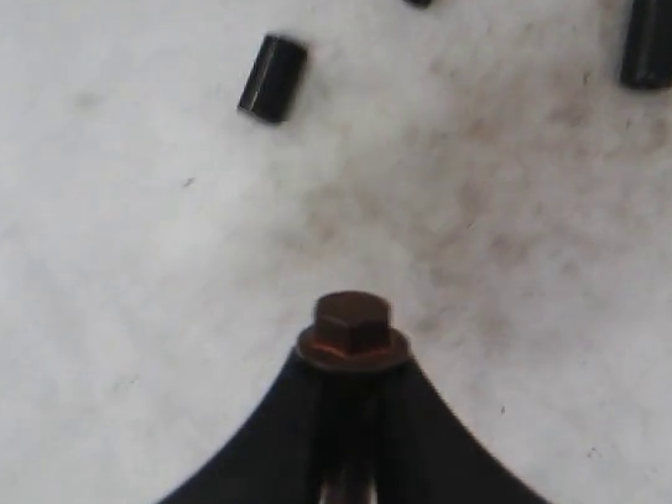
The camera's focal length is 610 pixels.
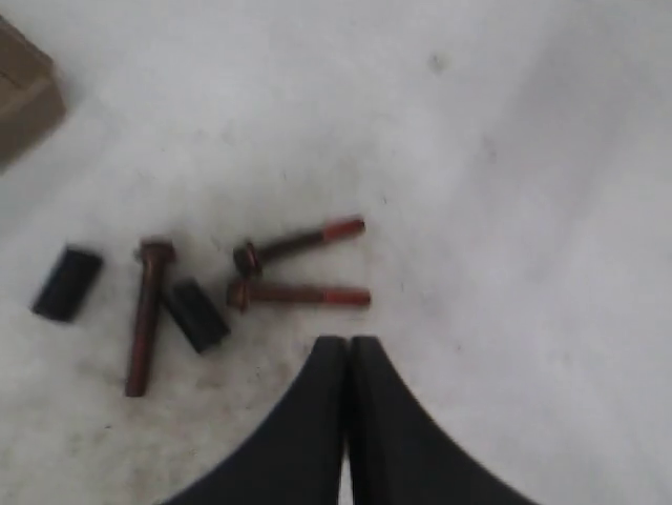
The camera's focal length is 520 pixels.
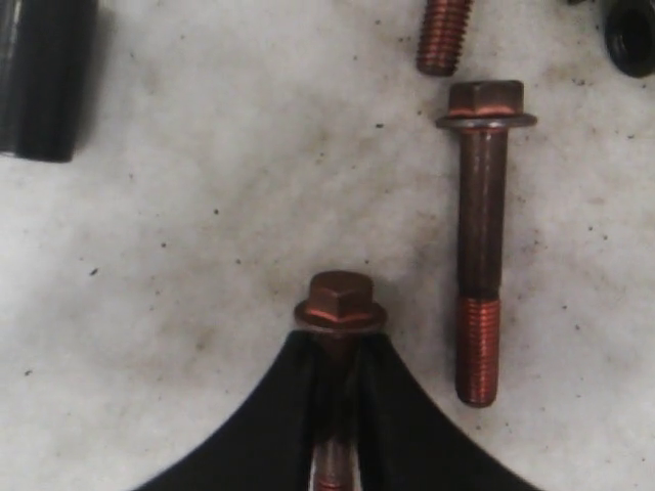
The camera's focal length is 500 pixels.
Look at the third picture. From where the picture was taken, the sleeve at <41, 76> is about 94mm away.
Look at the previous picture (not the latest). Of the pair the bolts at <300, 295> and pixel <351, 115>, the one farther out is pixel <351, 115>.
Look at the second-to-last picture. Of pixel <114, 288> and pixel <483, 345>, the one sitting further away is pixel <483, 345>.
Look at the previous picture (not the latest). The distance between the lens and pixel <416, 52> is 309mm.
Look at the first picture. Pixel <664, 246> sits 245mm from the camera.
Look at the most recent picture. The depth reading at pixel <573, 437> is 130mm.
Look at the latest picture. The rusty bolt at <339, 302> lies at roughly 104mm from the camera.
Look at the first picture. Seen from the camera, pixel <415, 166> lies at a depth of 256mm.
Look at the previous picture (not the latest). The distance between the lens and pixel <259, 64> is 280mm.
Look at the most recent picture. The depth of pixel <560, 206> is 120mm.
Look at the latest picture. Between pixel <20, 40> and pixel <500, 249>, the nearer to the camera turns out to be pixel <20, 40>.
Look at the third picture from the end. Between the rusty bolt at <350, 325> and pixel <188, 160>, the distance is 183mm.
